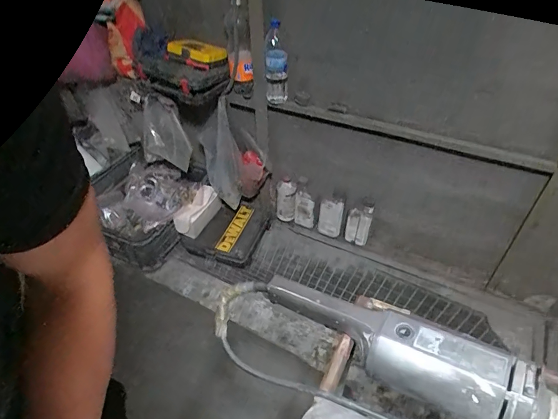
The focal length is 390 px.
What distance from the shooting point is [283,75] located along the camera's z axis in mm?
1207

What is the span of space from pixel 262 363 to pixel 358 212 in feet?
2.04

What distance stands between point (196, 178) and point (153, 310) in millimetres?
544

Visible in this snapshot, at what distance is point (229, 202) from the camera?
1.47 meters

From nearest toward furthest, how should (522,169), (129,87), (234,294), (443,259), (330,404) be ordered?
(330,404)
(234,294)
(522,169)
(129,87)
(443,259)

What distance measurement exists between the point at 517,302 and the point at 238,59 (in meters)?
1.25

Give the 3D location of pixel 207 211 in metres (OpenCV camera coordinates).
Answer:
(-0.276, 0.006, 1.500)

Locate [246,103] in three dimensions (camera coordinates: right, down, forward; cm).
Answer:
(-11.0, -35.9, 130.9)

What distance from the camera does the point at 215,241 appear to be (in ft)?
4.81

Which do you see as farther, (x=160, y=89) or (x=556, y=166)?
(x=160, y=89)

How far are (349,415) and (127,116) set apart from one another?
128.3 cm

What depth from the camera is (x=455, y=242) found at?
1435 mm

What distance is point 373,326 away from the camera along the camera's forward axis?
0.49 meters

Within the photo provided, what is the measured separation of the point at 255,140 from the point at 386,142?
1.494 ft

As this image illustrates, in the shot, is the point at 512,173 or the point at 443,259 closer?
the point at 512,173

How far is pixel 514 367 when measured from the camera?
0.42 metres

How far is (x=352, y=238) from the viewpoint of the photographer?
1467 mm

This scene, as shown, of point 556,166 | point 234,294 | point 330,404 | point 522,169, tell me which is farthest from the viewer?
point 522,169

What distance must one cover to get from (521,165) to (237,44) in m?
0.94

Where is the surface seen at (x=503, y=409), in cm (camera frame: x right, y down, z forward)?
(24.0, 21.3, 41.2)

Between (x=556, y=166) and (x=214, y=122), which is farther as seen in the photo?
(x=214, y=122)

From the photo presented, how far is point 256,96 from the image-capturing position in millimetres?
1286

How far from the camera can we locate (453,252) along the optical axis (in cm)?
144.8
